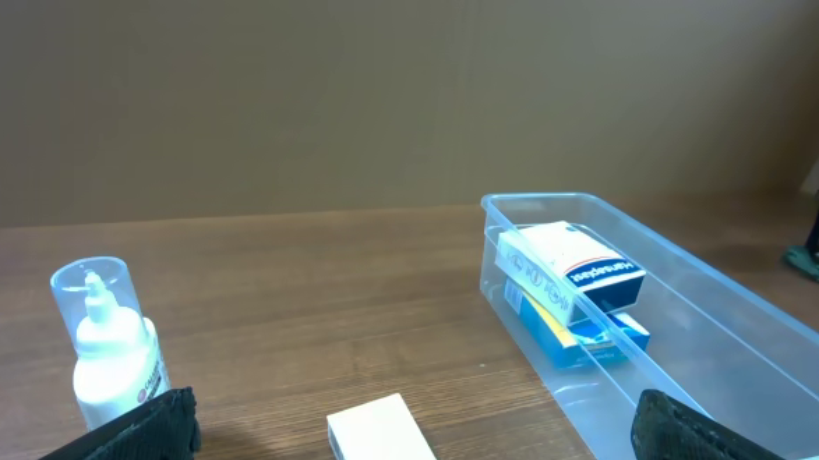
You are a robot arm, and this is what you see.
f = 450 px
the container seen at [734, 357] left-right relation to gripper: Right.
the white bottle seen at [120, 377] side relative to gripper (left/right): Left.
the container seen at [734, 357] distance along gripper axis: 187 millimeters.
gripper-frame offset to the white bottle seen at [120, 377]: 138 millimeters left, then 71 millimeters down, then 90 millimeters forward.
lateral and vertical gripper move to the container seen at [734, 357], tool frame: 229 millimeters right, then 139 millimeters down.
